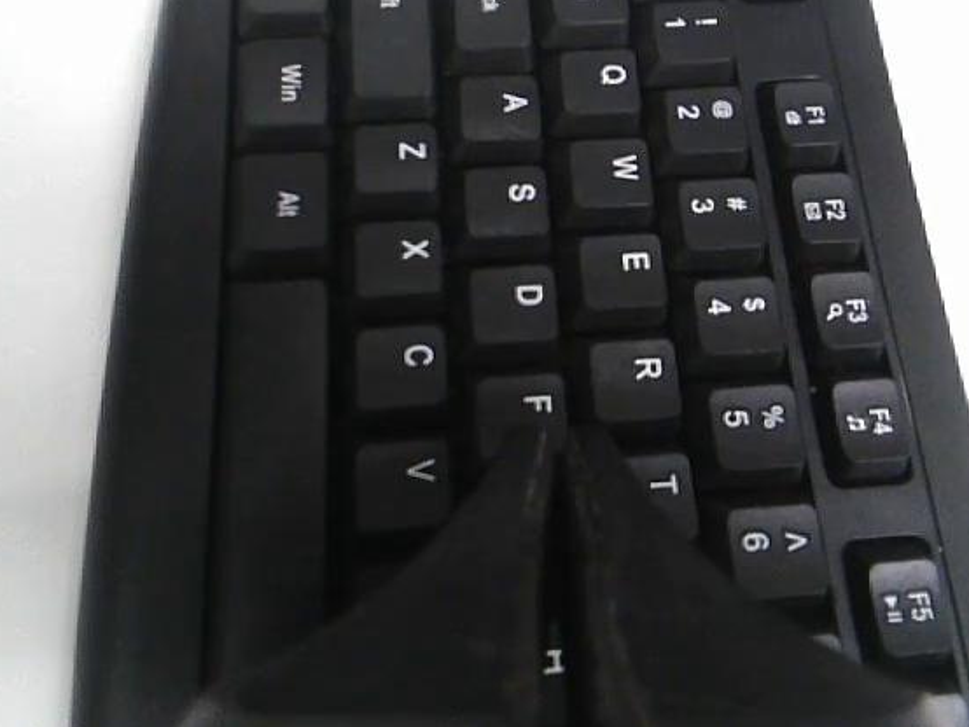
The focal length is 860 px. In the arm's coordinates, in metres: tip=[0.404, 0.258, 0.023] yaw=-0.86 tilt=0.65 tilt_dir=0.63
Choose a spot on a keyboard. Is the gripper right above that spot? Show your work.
Keyboard: at (483, 175)
Spot straight below the gripper: (548, 536)
Gap right in the image ~ -0.012 m
Gap up in the image ~ 0.062 m
Image right, in the arm's axes = (cos(yaw), sin(yaw)) = (cos(-0.86), sin(-0.86)) = (0.652, -0.758)
Image up, in the arm's axes = (-sin(yaw), cos(yaw)) = (0.758, 0.652)
Move = gap right * image right + gap up * image up = -0.012 * (0.652, -0.758) + 0.062 * (0.758, 0.652) = (0.039, 0.050) m
Goal = tip + move = (0.404, 0.258) + (0.039, 0.050) = (0.443, 0.308) m
Length of the move = sqrt(0.039**2 + 0.050**2) = 0.063 m
Lined up (within 0.02 m)? 0.063 >= 0.02, so no
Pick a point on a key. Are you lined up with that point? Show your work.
Key: at (280, 189)
Spot straight below the gripper: (548, 536)
Gap right in the image ~ -0.047 m
Gap up in the image ~ 0.057 m
Image right, in the arm's axes = (cos(yaw), sin(yaw)) = (cos(-0.86), sin(-0.86)) = (0.652, -0.758)
Image up, in the arm's axes = (-sin(yaw), cos(yaw)) = (0.758, 0.652)
Move = gap right * image right + gap up * image up = -0.047 * (0.652, -0.758) + 0.057 * (0.758, 0.652) = (0.013, 0.073) m
Goal = tip + move = (0.404, 0.258) + (0.013, 0.073) = (0.417, 0.331) m
Length of the move = sqrt(0.013**2 + 0.073**2) = 0.074 m
Lined up (within 0.02 m)? 0.074 >= 0.02, so no
